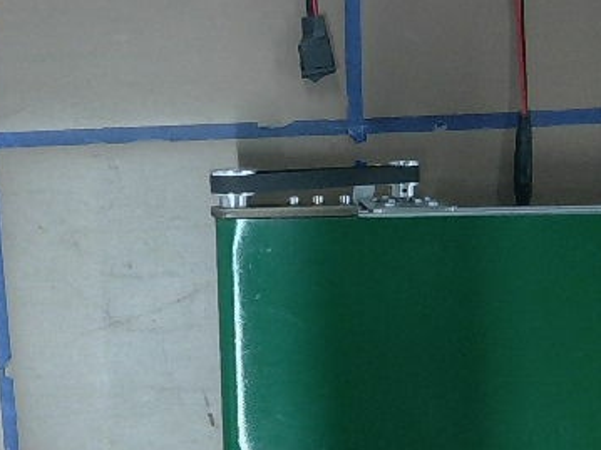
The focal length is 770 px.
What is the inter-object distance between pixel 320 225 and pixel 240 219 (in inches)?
1.75

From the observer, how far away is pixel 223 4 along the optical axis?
1.600 feet

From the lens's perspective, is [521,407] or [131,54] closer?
[521,407]

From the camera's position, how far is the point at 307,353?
0.439 metres

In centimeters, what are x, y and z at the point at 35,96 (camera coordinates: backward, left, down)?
(-49.2, 17.1, -8.3)

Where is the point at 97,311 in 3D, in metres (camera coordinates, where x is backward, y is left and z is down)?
(-0.513, 0.136, 0.059)

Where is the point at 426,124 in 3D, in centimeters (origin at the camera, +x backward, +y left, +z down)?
(-50.3, -8.0, -6.4)

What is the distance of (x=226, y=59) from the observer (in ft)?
1.616

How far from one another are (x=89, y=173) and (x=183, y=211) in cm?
6.6

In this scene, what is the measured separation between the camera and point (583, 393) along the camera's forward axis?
44.7cm

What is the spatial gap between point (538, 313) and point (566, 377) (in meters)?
0.041

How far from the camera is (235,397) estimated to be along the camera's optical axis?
1.454ft

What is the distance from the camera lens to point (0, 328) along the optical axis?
513 mm

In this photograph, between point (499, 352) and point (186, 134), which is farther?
point (186, 134)

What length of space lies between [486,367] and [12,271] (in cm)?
30.8

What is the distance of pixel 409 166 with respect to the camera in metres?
0.458

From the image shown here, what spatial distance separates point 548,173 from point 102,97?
0.291 metres

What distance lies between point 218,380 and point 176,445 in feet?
0.183

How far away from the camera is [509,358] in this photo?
0.442m

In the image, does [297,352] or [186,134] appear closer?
[297,352]

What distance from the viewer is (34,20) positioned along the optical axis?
485mm
